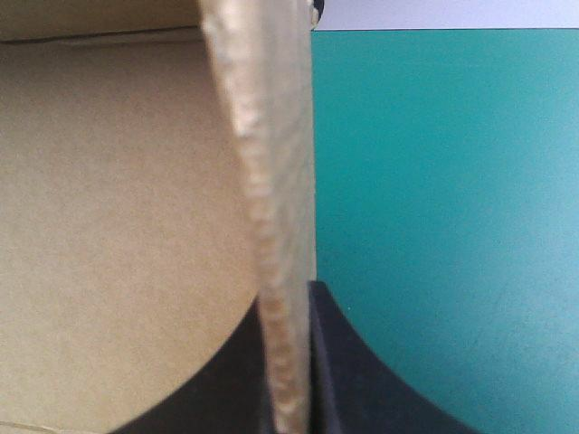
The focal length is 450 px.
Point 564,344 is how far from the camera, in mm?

It's roughly 350 mm from the lens.

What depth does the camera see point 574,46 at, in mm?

I'd say 434 mm.

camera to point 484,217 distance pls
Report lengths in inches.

About 16.5 in from the camera.

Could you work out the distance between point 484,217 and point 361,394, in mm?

My estimate is 388 mm.

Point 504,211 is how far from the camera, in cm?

It's about 41.1 cm away.

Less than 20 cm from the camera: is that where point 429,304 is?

No

